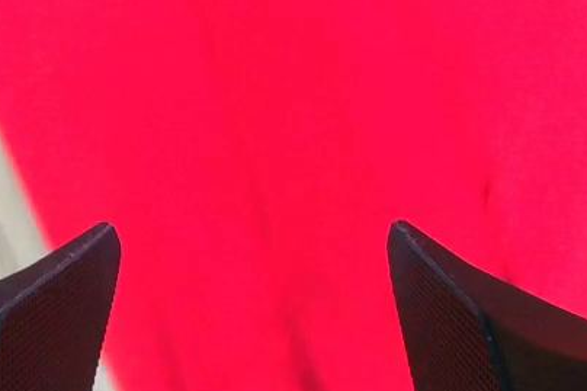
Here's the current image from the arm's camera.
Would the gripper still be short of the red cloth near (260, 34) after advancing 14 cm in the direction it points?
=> no
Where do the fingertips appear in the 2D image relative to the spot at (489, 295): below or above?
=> above
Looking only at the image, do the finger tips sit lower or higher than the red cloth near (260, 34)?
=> lower
